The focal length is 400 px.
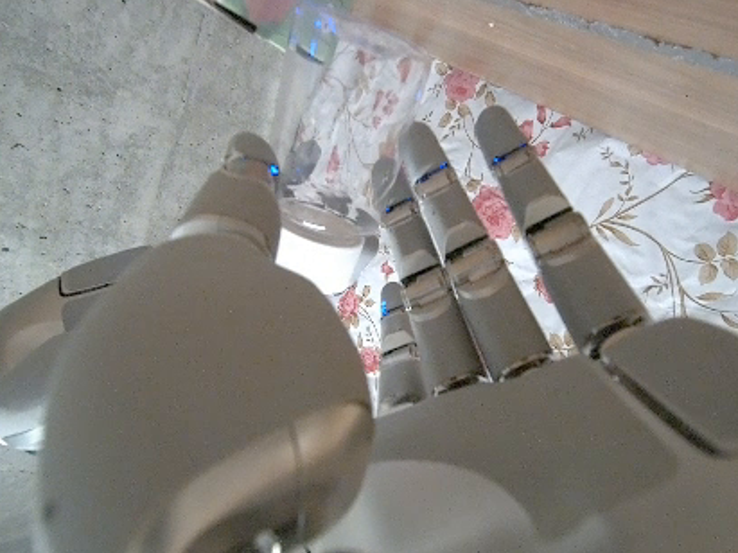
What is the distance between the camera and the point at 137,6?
0.667 metres

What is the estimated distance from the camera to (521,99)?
0.542 metres

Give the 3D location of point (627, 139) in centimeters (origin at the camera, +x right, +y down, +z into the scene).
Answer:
(28.6, -13.9, 43.7)

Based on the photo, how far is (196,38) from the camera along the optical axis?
74.1cm

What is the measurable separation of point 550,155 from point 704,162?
17.9 centimetres

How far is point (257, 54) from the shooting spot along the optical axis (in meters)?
0.823

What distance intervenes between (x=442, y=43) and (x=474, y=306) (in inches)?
18.93

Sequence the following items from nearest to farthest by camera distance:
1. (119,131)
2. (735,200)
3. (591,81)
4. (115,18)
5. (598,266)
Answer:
(598,266), (591,81), (735,200), (115,18), (119,131)

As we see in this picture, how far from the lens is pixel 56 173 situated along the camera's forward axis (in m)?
0.708

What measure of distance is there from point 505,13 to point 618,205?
0.272 meters

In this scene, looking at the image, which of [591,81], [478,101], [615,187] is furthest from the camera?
[478,101]

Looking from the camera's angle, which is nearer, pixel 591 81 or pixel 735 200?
pixel 591 81

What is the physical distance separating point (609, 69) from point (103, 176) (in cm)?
81.0

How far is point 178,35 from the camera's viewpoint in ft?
2.364

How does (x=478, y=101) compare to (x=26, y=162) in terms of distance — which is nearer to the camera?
(x=478, y=101)

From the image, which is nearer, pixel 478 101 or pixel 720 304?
pixel 720 304

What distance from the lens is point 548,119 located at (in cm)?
51.9

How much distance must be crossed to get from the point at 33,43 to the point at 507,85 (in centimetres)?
67.9

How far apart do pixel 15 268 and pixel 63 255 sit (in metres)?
0.073

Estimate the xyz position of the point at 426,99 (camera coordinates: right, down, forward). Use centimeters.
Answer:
(9.4, -26.1, 65.2)

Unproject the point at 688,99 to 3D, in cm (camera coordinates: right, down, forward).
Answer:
(21.2, -10.7, 26.2)

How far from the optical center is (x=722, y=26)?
0.584 ft

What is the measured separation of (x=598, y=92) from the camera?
351 millimetres
